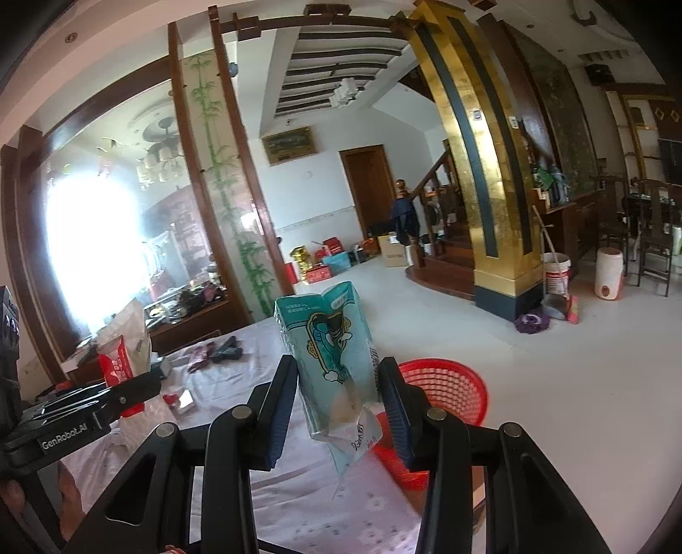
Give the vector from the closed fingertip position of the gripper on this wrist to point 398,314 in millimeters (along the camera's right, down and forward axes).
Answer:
(585, 152, 2258)

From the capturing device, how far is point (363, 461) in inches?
11.76

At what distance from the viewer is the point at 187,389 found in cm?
60.5

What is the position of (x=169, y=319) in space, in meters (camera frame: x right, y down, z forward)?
(-0.766, 0.116, 1.040)

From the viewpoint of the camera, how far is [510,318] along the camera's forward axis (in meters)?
1.649

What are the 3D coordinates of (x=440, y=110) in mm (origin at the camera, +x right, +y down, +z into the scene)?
(781, -1360, 1466)

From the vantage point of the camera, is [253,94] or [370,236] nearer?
[253,94]

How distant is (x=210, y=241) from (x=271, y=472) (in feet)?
3.245

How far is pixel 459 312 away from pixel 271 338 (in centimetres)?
178.0

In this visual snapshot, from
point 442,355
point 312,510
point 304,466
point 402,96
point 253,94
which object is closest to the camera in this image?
point 312,510

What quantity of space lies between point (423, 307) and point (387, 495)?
2251 mm

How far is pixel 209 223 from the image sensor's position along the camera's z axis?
40.61 inches

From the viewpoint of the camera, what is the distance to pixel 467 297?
2.197m

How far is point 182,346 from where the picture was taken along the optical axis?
1.033 m

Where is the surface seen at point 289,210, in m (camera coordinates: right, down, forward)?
(-0.805, -1.475, 4.389)

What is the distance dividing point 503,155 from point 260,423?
1.888 metres

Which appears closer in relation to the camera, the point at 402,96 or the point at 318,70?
the point at 318,70

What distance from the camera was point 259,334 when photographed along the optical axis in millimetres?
849

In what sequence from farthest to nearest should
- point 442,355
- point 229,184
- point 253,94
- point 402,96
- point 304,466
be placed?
1. point 402,96
2. point 253,94
3. point 442,355
4. point 229,184
5. point 304,466

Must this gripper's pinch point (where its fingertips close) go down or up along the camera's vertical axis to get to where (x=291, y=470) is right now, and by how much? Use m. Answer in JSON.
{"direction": "down", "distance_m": 0.220}

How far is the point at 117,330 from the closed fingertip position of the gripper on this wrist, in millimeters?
174

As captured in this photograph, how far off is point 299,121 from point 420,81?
2.311 m

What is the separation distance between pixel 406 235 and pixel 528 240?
1614 mm

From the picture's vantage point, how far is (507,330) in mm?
1585

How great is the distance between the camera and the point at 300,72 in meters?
2.372

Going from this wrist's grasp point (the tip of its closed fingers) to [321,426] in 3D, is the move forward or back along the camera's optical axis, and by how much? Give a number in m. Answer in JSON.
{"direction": "back", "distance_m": 0.024}

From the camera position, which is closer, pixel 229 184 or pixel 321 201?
pixel 229 184
